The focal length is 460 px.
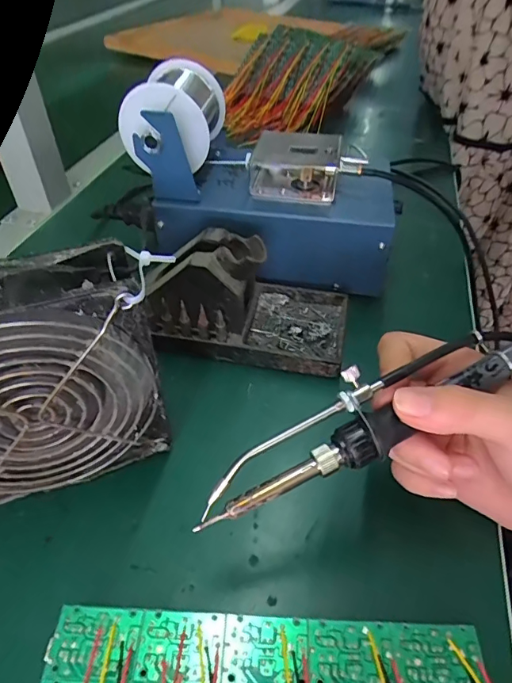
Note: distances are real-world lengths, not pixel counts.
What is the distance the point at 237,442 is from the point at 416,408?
0.430 feet

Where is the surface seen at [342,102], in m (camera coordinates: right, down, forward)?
(0.133, -0.367, 0.714)

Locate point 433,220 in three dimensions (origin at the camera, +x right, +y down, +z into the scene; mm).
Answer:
(165, -112, 430)

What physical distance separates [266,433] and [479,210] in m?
0.502

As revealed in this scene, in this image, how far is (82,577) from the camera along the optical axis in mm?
234

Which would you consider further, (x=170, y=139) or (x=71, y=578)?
(x=170, y=139)

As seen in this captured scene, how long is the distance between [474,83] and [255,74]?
1.034 feet

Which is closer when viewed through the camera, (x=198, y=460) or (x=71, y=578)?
(x=71, y=578)

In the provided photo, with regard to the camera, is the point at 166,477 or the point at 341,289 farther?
the point at 341,289

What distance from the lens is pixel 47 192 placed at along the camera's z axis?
1.522ft

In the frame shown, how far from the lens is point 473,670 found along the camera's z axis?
185mm

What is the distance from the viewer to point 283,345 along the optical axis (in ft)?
1.078

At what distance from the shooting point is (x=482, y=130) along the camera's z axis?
57.4cm

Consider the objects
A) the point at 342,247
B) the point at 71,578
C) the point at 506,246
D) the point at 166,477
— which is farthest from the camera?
the point at 506,246

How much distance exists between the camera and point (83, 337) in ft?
0.643

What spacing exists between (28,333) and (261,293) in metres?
0.205

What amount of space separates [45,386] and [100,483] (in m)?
0.080

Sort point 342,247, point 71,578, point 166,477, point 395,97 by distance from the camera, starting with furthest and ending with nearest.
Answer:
point 395,97, point 342,247, point 166,477, point 71,578

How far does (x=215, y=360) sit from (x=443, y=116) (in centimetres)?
54.5

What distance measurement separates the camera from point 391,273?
1.271 ft

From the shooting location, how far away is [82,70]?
3.430 feet

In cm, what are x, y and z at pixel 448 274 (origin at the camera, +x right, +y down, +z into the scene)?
(16.4, -5.7, 39.7)

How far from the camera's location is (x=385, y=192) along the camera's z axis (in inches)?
13.67
